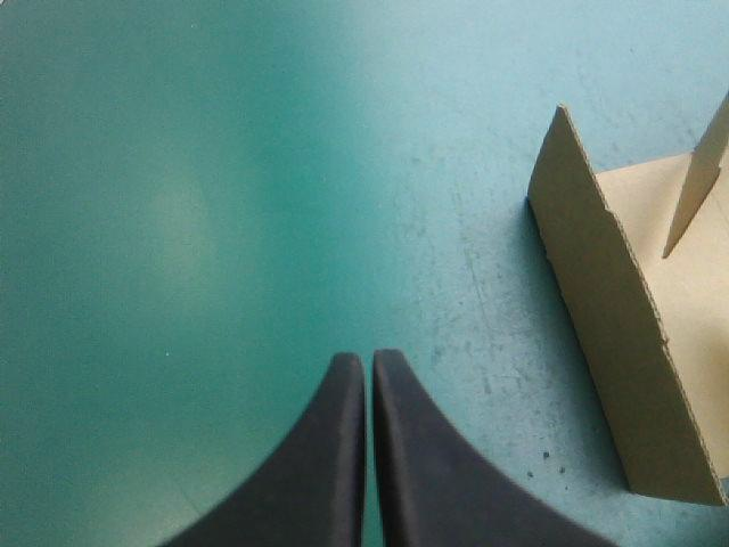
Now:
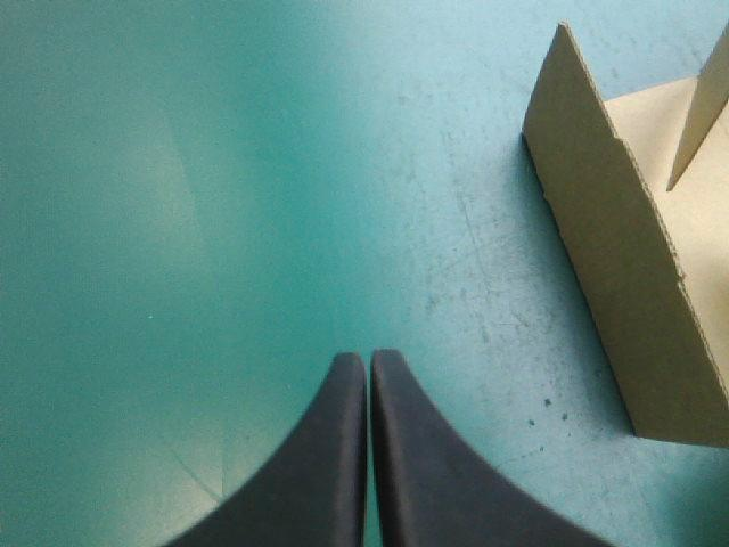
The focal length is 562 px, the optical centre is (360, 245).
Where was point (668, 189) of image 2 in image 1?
[663, 257]
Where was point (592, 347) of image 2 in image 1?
[590, 403]
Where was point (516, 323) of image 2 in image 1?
[517, 376]
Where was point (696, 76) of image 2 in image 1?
[691, 152]
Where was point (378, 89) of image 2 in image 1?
[394, 150]
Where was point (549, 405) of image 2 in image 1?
[548, 458]
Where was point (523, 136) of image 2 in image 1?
[528, 200]
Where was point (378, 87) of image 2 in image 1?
[394, 148]
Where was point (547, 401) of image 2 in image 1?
[546, 454]
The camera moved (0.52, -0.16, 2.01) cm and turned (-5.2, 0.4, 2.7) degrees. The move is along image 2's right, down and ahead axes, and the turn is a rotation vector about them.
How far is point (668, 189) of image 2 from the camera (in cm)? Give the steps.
Match in image 1: (663, 257)
Lens distortion: small
Without the rotation = (663, 257) rotated by (5.2, -0.4, -2.7) degrees = (658, 192)
Parallax in x = 658 - 668 = -10 px
Pixels from centre = 658 - 360 = 298 px
Depth = (focal length * move right - pixels from centre * move ahead) / parallax = (562 * 0.52 - 298 * 2.01) / (-10) = (292.24 - 598.98) / (-10) = -306.74 / (-10) = 30.7 cm
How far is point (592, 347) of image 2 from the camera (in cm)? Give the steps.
Match in image 1: (590, 403)
Lens distortion: small
Without the rotation = (590, 403) rotated by (5.2, -0.4, -2.7) degrees = (587, 338)
Parallax in y = 338 - 347 = -9 px, too small to triangulate
Depth: about 30.0 cm
